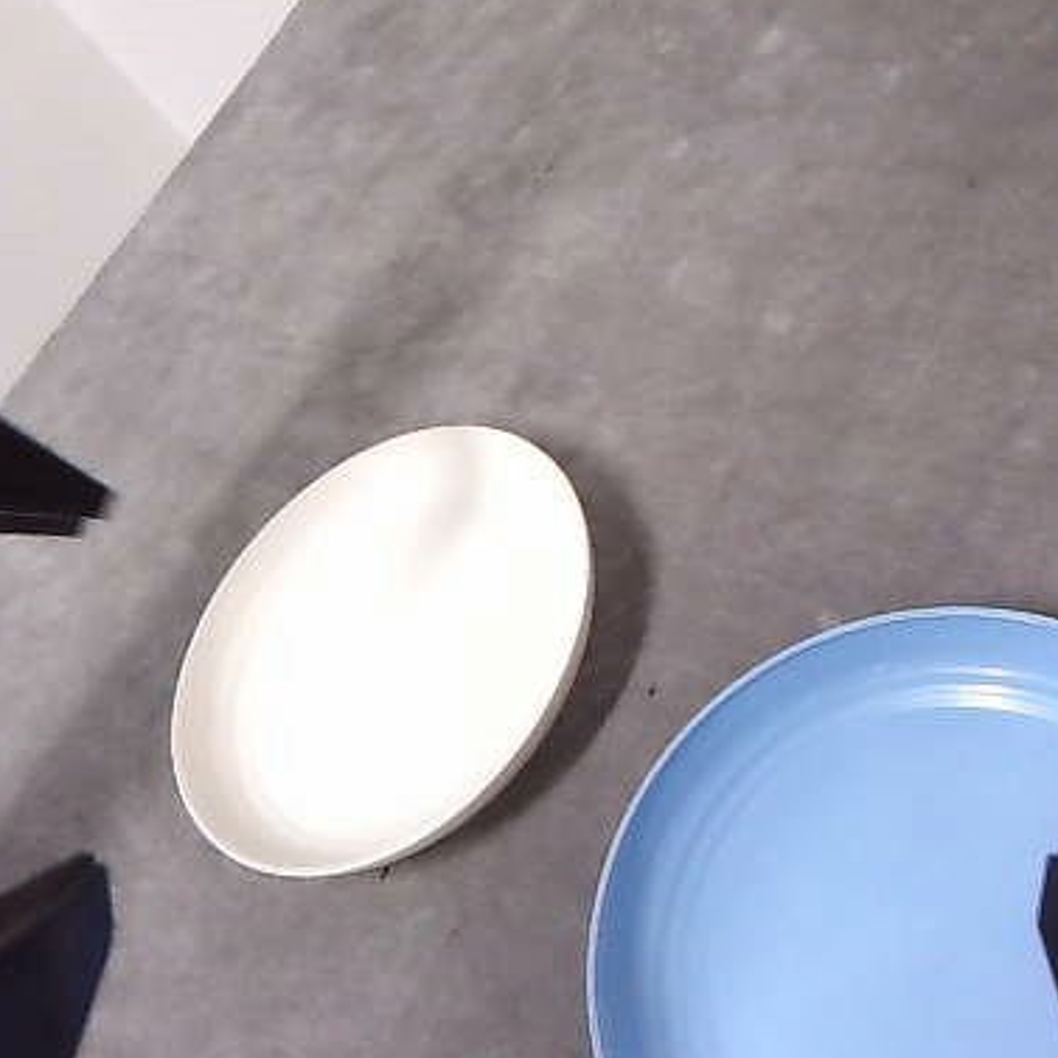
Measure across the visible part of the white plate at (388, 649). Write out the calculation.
Real span: about 19.7 cm
Edge pixels: (220, 852), (549, 457)
Apparent span = sqrt((549 - 220)^2 + (852 - 457)^2) = 514 px
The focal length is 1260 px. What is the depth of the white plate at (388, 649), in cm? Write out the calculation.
Depth = focal length * real span / apparent span = 1260 * 19.7 / 514 = 48.3 cm
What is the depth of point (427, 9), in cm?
80.1
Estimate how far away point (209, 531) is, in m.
0.636
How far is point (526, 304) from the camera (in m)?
0.605
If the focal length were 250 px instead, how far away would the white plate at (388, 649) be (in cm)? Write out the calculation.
Depth = focal length * real span / apparent span = 250 * 19.7 / 514 = 9.6 cm
